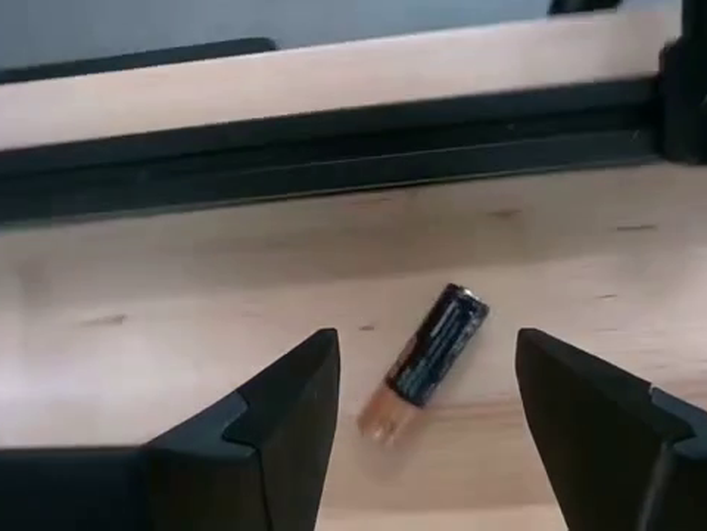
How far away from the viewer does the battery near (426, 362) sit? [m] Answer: Depth: 0.132 m.
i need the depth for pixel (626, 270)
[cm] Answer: Maybe 13.4 cm.
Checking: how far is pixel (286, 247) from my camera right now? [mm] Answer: Looks like 146 mm.
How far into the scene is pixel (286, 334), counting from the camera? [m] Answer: 0.147 m.
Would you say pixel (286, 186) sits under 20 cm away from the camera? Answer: Yes.
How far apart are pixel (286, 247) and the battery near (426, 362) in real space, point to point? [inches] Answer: Around 2.1 in.
